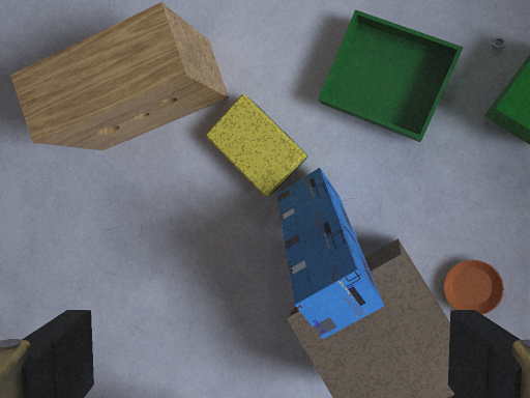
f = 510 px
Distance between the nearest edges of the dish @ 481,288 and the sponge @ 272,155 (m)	0.173 m
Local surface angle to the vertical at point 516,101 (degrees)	90°
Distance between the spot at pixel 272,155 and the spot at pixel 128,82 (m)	0.150 m
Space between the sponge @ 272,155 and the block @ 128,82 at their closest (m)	0.015 m
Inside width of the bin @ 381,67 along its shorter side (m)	0.081 m
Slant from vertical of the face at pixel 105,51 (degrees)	90°
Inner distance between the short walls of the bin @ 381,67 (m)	0.096 m
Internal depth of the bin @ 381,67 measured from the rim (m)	0.024 m
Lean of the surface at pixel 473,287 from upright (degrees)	90°
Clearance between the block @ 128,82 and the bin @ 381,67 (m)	0.097 m
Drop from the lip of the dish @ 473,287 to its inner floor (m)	0.007 m
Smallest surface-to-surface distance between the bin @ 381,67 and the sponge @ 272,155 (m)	0.046 m
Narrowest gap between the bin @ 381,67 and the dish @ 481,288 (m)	0.118 m
